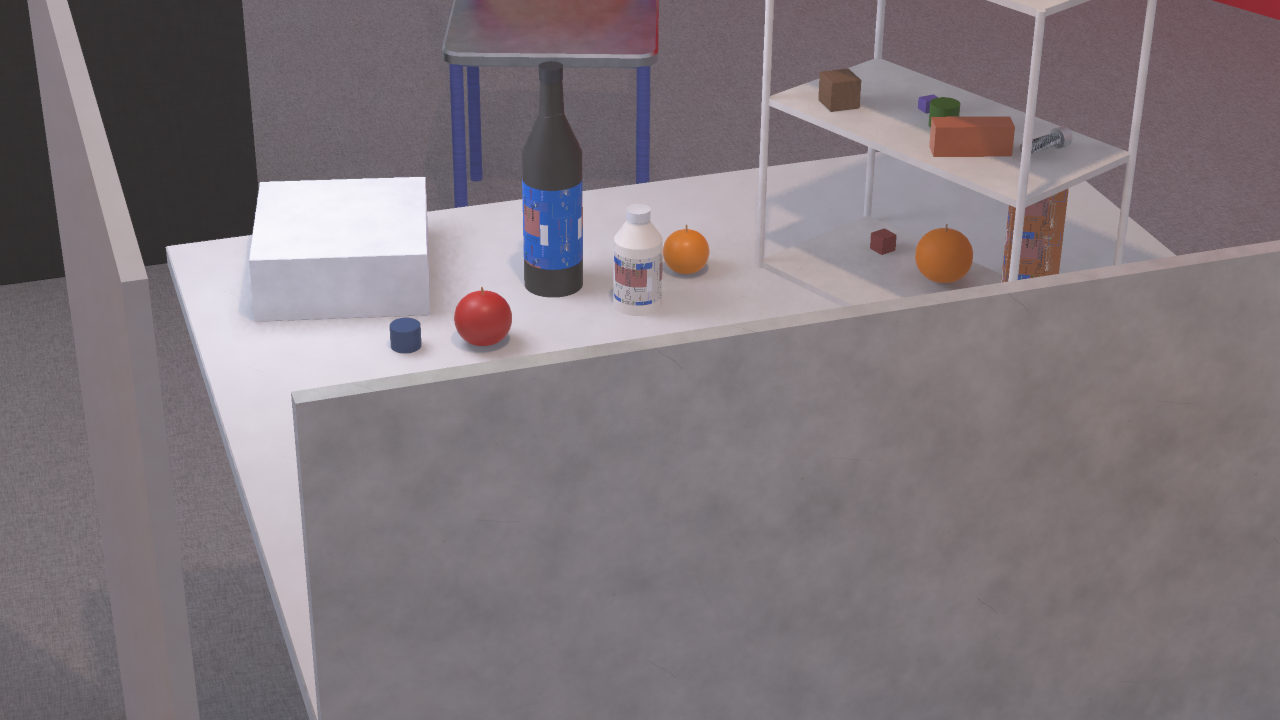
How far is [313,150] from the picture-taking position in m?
5.050

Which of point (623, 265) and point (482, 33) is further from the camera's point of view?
point (482, 33)

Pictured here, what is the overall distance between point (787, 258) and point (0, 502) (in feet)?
5.335

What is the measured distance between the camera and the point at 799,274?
110.36 inches

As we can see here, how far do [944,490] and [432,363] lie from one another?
828 mm

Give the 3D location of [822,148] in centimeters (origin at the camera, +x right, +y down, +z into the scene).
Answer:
(43.0, -49.8, 508.4)

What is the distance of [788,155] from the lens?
5047 millimetres

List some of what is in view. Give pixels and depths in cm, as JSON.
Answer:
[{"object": "block", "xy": [883, 241], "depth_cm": 284.4}, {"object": "box", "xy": [340, 249], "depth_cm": 268.3}]

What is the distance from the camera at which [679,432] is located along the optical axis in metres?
1.859

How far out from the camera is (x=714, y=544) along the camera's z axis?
192.9 cm

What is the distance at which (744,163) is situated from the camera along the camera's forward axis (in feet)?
16.422

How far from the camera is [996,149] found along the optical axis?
2566 mm

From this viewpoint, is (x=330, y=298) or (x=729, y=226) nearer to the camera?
(x=330, y=298)

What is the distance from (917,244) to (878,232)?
0.090 metres

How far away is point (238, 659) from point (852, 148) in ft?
7.459

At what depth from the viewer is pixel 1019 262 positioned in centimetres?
261.3

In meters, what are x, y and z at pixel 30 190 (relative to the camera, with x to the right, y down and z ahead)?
(-1.232, -0.343, 4.364)

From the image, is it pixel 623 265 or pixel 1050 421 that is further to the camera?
pixel 623 265
